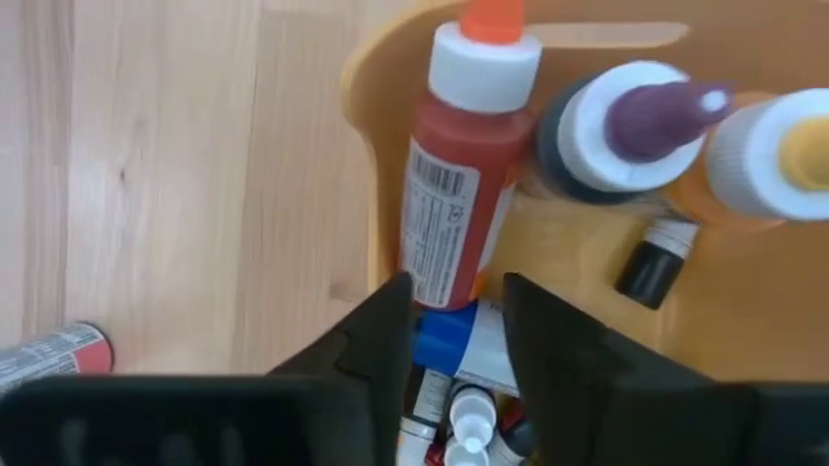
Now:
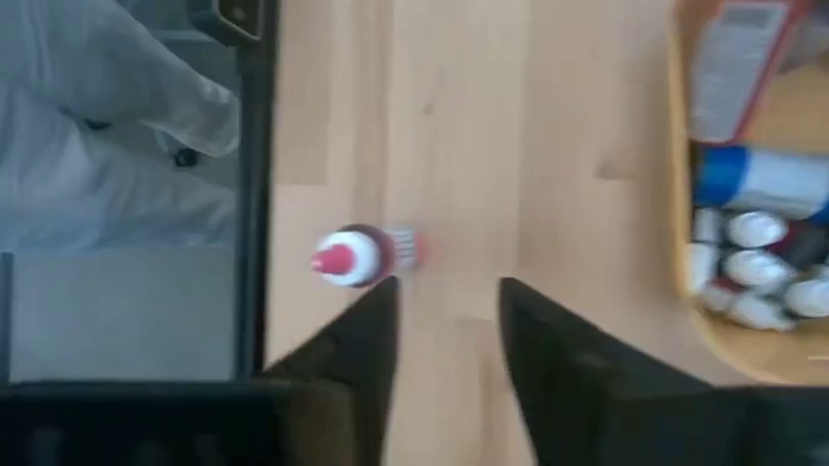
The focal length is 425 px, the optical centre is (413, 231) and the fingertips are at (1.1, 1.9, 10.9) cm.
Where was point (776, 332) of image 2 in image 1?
out of view
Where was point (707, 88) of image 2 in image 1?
[409, 243]
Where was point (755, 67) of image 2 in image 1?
[456, 236]
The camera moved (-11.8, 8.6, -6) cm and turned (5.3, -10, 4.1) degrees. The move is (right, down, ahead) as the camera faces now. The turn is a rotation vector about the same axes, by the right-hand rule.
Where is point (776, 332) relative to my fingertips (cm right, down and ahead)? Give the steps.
Same point in image 1: out of view, so can't triangulate
Estimated depth ≈ 21.5 cm
Right of the camera ≈ 18.6 cm
Down from the camera ≈ 5.2 cm
Offset = (right, down, depth) - fingertips = (18.6, 5.2, 21.5) - (1.1, 1.9, 10.9) = (17.5, 3.3, 10.6) cm
Between the fingers? no
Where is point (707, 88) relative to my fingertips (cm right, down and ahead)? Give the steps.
Same point in image 1: (409, 243)
Lens distortion: small
Without the rotation = (409, 243) rotated by (-5.3, 10, -4.1) degrees = (486, 281)
Shift in x = 486 - 707 = -221 px
Pixels from centre = 486 - 413 = 73 px
Depth = (focal length * move right - pixels from centre * move ahead) / shift = (425 * (-11.8) - 73 * (-6)) / (-221) = (-5015 - (-438)) / (-221) = -4577 / (-221) = 20.7 cm
Right of the camera ≈ 14.6 cm
Down from the camera ≈ -7.1 cm
Offset = (right, down, depth) - fingertips = (14.6, -7.1, 20.7) - (1.1, 1.9, 10.9) = (13.5, -9.0, 9.8) cm
Between the fingers? no
